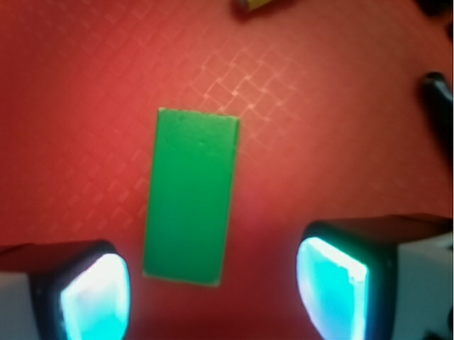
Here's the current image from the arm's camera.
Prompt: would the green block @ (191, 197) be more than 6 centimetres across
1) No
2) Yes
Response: 1

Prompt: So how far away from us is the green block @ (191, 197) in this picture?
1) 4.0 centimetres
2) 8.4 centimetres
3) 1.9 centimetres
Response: 2

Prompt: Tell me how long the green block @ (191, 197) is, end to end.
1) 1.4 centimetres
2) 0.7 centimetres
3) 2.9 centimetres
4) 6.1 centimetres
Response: 4

